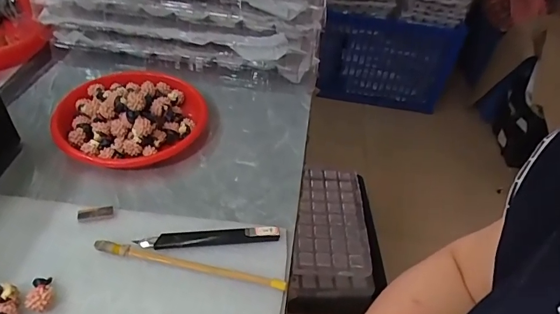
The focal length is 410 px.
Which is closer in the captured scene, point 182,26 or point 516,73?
point 182,26

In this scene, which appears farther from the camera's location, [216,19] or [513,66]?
[513,66]

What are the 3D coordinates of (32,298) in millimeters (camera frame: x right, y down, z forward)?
(-204, 116, 337)

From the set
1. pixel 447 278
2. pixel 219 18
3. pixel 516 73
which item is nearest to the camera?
pixel 447 278

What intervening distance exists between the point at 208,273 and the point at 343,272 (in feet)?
2.761

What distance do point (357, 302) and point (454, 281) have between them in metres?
0.885

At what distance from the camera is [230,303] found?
0.367 meters

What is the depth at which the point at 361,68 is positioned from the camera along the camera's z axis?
6.232 ft

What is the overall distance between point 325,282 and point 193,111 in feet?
2.518

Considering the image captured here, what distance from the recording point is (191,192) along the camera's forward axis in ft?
1.500

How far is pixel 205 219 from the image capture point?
432 mm

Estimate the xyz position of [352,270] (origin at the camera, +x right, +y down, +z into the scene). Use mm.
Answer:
(206, 320, 1157)

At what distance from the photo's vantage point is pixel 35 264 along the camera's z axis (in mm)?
373

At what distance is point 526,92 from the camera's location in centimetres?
172.1

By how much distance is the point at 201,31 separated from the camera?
57.2cm

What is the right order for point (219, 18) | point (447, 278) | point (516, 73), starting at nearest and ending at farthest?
point (447, 278), point (219, 18), point (516, 73)

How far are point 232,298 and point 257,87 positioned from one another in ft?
1.125

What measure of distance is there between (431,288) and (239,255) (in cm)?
17.6

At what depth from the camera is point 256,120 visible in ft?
1.818

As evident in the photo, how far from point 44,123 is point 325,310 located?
3.006 ft

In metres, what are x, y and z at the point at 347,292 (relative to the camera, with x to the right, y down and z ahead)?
(0.191, 0.384, 1.155)

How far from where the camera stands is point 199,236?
40.3 centimetres
